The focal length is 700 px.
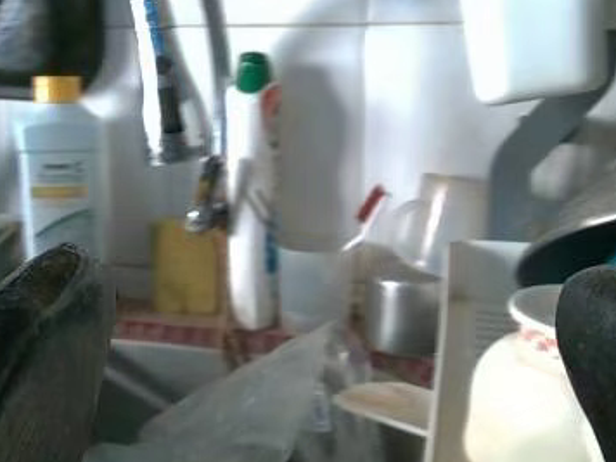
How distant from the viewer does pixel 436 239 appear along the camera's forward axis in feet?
1.840

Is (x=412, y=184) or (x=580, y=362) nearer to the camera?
(x=580, y=362)

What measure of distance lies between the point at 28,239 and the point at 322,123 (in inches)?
11.08

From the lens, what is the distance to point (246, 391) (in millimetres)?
498

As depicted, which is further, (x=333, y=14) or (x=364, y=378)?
(x=333, y=14)

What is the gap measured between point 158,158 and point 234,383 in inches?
7.23

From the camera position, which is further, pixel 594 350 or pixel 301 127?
pixel 301 127

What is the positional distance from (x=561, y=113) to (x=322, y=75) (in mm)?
204

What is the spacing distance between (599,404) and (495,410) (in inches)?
6.62

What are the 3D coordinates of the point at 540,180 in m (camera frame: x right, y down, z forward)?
(0.187, -0.040, 0.565)

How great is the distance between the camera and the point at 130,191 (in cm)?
67.7

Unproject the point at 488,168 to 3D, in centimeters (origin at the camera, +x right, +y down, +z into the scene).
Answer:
(15.5, -5.3, 60.5)

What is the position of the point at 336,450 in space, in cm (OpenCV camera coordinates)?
(1.9, 14.5, 45.4)

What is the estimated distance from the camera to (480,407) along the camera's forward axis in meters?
0.263

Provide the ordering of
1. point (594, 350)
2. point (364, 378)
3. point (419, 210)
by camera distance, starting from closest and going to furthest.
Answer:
point (594, 350) < point (364, 378) < point (419, 210)

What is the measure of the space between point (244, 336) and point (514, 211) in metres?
0.249

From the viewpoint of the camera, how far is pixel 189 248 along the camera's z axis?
0.646 meters

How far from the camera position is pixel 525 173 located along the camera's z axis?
1.802ft

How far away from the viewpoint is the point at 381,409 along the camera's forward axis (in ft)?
1.465

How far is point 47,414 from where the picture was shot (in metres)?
0.071

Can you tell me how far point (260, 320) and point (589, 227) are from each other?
0.297 meters

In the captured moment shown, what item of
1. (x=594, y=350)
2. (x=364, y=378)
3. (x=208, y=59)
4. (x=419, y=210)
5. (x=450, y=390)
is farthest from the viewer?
(x=208, y=59)

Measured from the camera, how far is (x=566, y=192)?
1.857ft
